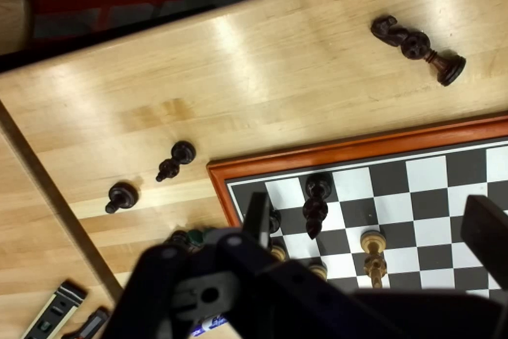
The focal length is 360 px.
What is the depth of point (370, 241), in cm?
42.2
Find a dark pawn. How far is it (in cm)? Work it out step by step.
Location: (123, 192)
Edge pixels: (116, 183), (123, 208)
Size in pixels = sqrt((123 - 116)**2 + (208 - 183)**2) = 26 px
Real size ~ 3.4 cm
Depth = focal length * real size / size in pixels = 360 * 3.4 / 26 = 47.1 cm
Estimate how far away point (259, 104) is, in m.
0.389
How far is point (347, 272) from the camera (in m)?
0.465
